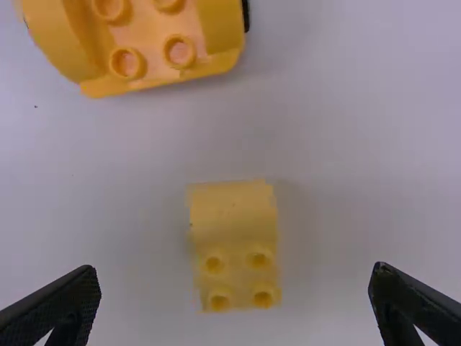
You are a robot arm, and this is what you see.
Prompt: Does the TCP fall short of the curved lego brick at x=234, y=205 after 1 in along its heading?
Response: No

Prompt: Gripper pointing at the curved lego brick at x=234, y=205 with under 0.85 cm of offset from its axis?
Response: No

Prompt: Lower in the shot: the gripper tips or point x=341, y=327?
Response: Point x=341, y=327

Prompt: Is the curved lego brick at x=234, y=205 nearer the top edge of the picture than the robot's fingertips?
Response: Yes

